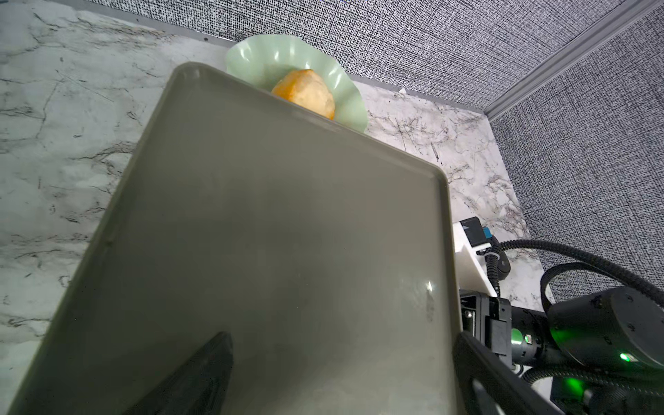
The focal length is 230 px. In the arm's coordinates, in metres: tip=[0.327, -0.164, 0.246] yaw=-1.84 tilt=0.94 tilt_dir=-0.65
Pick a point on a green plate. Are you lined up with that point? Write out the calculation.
Green plate: at (264, 56)
Going straight down, the gripper lands at: (307, 333)
Gap right in the picture ≈ -0.036 m
Gap up in the picture ≈ 0.351 m
Picture right, in the arm's axes = (cos(yaw), sin(yaw)) = (cos(-1.84), sin(-1.84)) = (-0.266, -0.964)
Picture up, in the arm's axes = (-sin(yaw), cos(yaw)) = (0.964, -0.266)
Move = gap right · picture right + gap up · picture up = -0.036 · (-0.266, -0.964) + 0.351 · (0.964, -0.266) = (0.348, -0.059) m
New position = tip + move = (0.327, -0.164) + (0.348, -0.059) = (0.675, -0.223) m
Length of the move = √(0.348² + (-0.059)²) = 0.353 m
Lined up (within 0.02 m)? 0.353 ≥ 0.02, so no
